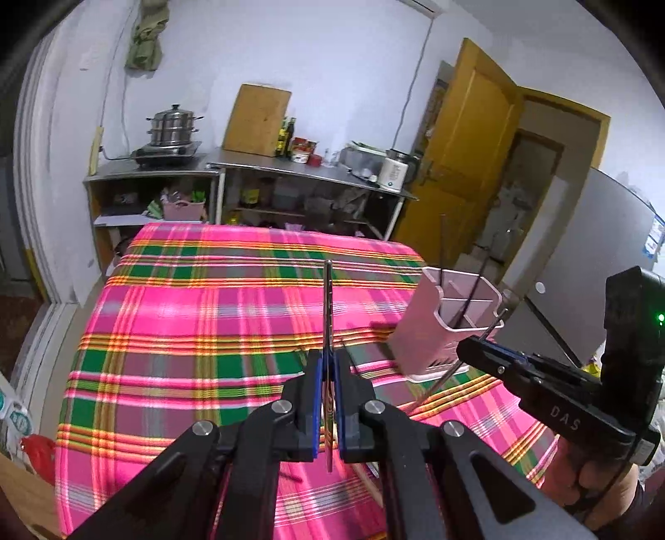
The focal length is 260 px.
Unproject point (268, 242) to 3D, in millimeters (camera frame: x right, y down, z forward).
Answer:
(-139, -109, 563)

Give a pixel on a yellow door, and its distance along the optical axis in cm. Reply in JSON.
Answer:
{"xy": [465, 158], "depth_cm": 142.9}

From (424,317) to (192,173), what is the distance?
1.11 meters

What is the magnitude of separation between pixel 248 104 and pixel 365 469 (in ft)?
5.50

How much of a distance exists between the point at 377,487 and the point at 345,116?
1.80m

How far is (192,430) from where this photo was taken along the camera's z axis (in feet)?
0.20

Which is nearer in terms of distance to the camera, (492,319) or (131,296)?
(131,296)

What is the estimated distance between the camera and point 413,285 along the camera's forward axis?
1.908 feet

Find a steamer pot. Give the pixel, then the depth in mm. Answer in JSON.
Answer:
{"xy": [172, 124], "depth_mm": 872}

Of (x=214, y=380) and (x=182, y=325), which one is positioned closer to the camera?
(x=214, y=380)

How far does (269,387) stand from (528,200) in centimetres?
433.8

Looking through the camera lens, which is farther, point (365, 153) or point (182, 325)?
point (365, 153)

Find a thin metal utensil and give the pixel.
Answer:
(328, 299)

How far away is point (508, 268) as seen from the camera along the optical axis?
2621mm

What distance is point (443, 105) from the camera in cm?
114.4

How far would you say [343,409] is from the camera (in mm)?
78

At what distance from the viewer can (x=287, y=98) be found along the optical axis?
3.890 ft

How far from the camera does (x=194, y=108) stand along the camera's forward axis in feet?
3.54

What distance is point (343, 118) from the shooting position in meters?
1.40

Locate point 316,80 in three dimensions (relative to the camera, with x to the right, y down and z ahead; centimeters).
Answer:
(-8.3, -131.0, 118.9)
